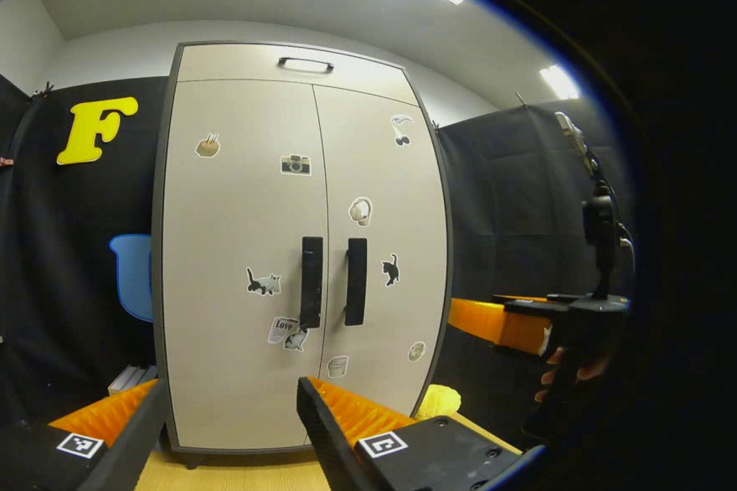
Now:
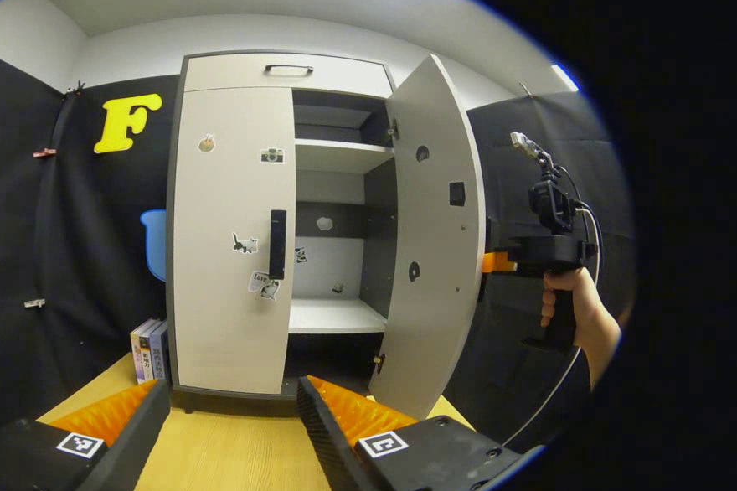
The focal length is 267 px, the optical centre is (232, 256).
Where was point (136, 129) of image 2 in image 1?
[107, 137]
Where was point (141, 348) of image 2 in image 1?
hidden
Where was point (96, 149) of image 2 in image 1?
[59, 160]
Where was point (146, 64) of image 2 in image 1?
[125, 66]
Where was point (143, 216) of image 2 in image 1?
[113, 242]
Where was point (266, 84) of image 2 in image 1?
[281, 78]
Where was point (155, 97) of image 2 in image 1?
[131, 101]
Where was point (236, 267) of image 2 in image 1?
[252, 312]
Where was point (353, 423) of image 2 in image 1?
on the gripper
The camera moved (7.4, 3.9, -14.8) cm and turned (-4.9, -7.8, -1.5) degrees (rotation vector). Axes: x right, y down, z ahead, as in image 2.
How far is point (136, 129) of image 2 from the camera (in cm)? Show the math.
In image 1: (107, 137)
Lens distortion: too large to triangulate
Estimated depth: about 92.2 cm
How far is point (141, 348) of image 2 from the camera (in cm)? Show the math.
In image 1: hidden, so can't triangulate
Estimated depth: about 71.4 cm
